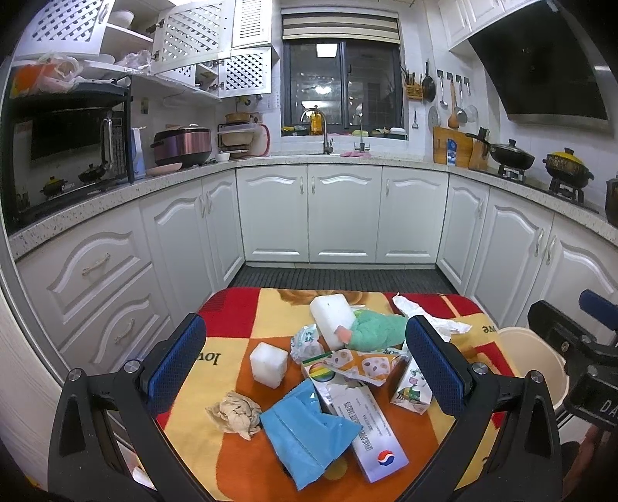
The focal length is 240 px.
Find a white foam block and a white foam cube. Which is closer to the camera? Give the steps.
White foam block: pixel (332, 319), depth ≈ 33.1 cm
White foam cube: pixel (268, 363), depth ≈ 25.5 cm
Compare the depths: 25.5 < 33.1
Answer: white foam cube
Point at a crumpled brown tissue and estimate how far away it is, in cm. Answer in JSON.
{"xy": [235, 411], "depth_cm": 20.8}
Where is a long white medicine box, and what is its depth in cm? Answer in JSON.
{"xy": [370, 429], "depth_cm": 18.4}
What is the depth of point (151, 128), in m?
1.035
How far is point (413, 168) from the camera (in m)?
1.275
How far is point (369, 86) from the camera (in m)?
1.651
